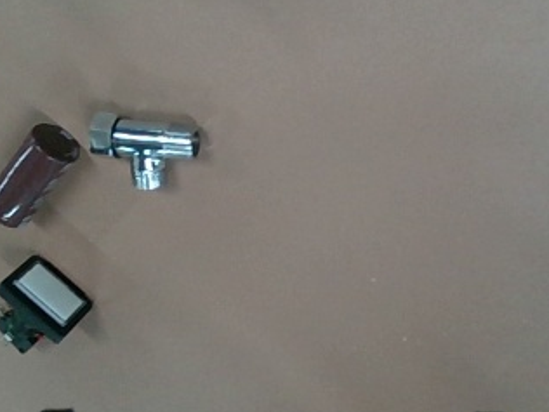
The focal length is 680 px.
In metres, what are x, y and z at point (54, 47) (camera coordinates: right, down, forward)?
(-0.122, -0.088, 0.381)

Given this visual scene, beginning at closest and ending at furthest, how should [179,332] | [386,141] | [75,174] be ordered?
[386,141] < [75,174] < [179,332]

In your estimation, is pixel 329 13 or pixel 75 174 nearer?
pixel 329 13

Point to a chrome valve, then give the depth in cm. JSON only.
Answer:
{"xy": [146, 141], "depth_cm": 36.7}

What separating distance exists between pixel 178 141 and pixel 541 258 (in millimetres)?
207

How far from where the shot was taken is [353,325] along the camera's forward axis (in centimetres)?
40.3

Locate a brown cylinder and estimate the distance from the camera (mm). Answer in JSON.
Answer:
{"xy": [32, 172], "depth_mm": 386}

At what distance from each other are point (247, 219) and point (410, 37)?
0.14m

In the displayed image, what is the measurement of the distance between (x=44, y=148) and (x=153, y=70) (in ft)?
0.25

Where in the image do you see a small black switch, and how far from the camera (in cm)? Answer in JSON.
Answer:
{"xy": [42, 303], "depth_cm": 41.8}

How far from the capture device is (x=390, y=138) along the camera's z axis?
0.35m

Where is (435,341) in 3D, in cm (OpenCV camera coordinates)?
(9.5, 8.0, 39.4)

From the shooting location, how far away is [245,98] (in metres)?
0.36

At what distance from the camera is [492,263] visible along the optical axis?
0.37 meters

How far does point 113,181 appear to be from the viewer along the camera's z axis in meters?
0.40

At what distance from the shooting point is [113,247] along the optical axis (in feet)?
1.39

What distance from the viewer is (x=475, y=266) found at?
370 mm

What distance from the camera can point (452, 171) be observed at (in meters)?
0.35

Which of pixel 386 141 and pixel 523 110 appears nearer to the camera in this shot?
pixel 523 110

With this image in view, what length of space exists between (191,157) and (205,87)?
0.04 metres
